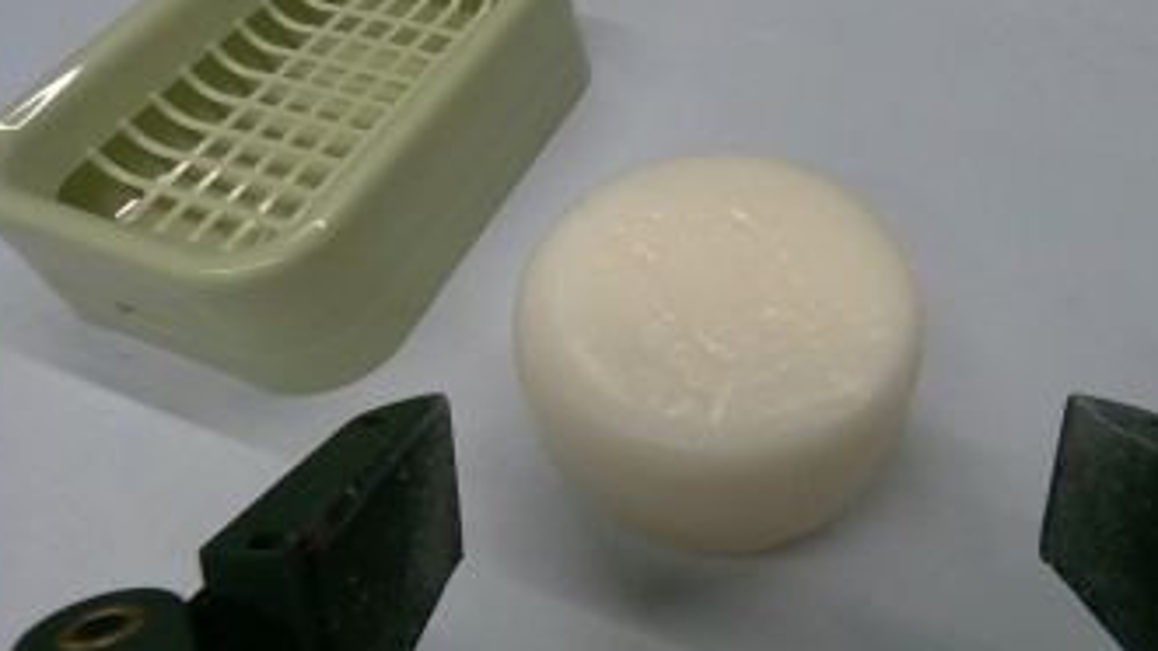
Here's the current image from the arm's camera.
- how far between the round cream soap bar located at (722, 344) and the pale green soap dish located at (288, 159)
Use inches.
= 4.6
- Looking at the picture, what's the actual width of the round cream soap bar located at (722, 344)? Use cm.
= 6.0
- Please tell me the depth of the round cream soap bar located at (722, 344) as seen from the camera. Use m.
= 0.110
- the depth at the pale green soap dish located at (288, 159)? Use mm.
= 166
